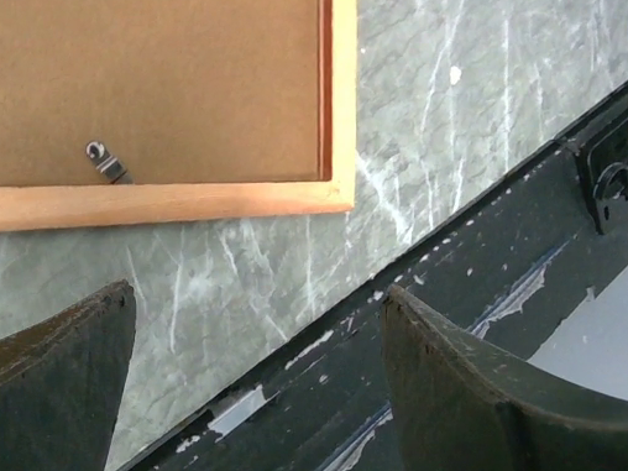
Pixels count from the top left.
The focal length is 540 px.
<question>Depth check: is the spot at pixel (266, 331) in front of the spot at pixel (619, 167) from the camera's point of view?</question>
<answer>yep</answer>
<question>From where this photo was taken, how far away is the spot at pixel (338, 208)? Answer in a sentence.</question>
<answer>From where the picture was taken, the spot at pixel (338, 208) is about 24.4 centimeters away.</answer>
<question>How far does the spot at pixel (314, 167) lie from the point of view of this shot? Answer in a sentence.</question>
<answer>The depth of the spot at pixel (314, 167) is 24.2 centimeters.</answer>
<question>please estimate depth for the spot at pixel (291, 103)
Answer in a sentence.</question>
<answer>The camera's distance to the spot at pixel (291, 103) comes out to 23.2 centimeters.</answer>
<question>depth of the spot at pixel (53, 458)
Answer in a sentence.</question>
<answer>The camera's distance to the spot at pixel (53, 458) comes out to 9.3 centimeters.</answer>
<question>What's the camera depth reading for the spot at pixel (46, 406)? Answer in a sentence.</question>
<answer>Along the camera's viewing axis, the spot at pixel (46, 406) is 8.9 centimeters out.</answer>
